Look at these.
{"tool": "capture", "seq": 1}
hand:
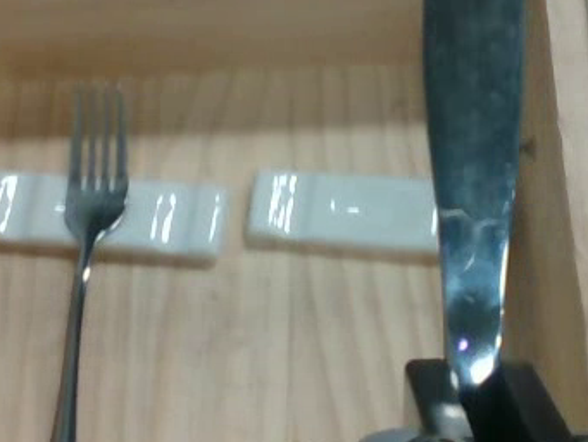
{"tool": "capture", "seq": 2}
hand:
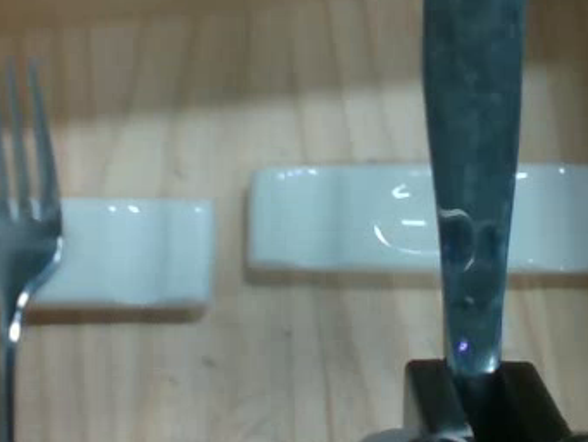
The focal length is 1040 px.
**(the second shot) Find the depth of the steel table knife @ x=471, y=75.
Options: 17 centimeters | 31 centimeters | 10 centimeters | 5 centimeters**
17 centimeters

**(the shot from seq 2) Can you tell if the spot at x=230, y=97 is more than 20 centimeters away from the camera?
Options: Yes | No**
Yes

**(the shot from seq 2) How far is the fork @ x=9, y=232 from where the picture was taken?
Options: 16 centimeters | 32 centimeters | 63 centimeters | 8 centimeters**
32 centimeters

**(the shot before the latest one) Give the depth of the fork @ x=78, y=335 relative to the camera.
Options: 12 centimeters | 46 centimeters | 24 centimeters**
46 centimeters

